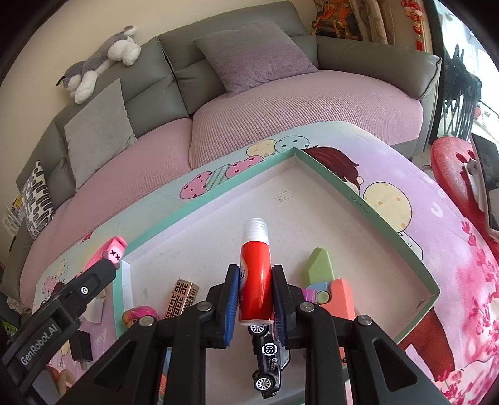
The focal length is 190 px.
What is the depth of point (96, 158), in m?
0.58
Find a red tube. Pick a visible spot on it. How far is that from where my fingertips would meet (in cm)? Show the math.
Where the fingertips would meet: at (254, 272), depth ≈ 12.9 cm
Red tube: at (255, 271), depth ≈ 10.8 cm
Forward = object depth - fingertip depth = 10.8 - 12.9 = -2.1 cm
Right of the fingertips ≈ 0.0 cm
Down from the fingertips ≈ -0.7 cm
Distance = sqrt(forward^2 + right^2 + down^2) = sqrt((-2.1)^2 + 0.0^2 + (-0.7)^2) = 2.2 cm
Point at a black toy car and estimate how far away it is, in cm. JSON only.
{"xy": [270, 358], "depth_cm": 10.4}
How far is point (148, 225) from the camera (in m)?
0.28
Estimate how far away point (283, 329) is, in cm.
7.0
